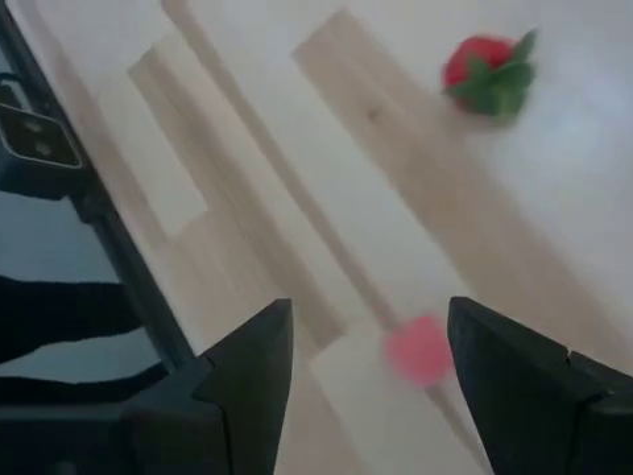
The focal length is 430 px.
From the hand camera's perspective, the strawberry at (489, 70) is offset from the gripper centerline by 59mm up.
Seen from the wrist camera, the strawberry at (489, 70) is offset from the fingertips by 53mm to the right.
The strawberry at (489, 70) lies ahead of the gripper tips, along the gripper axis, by 89mm.
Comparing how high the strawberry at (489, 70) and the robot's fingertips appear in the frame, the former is higher.
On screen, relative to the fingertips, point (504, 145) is higher.
